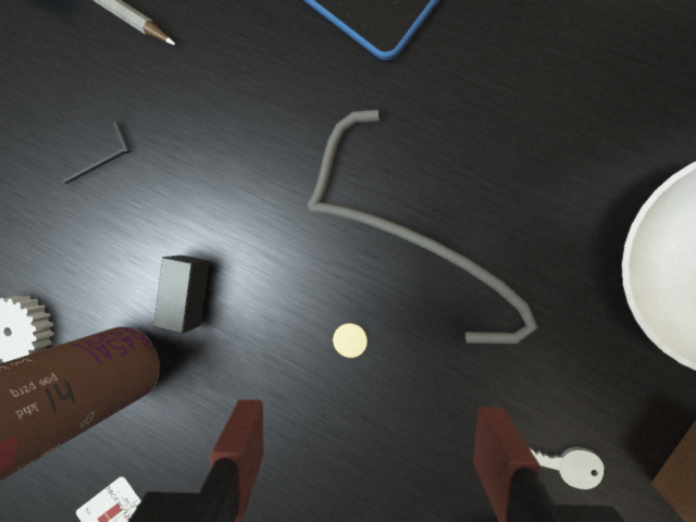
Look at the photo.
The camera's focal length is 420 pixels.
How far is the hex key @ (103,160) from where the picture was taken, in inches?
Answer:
Approx. 11.4 inches.
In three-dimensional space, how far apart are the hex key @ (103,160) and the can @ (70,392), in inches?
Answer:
Approx. 6.1 inches.
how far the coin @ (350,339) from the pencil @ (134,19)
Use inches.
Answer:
Approx. 9.8 inches.
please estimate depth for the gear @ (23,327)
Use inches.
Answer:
Approx. 11.8 inches.
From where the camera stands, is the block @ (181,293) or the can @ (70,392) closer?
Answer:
The can.
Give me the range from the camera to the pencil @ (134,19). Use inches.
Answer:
Approx. 10.7 inches.
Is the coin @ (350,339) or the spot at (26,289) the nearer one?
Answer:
The coin @ (350,339).
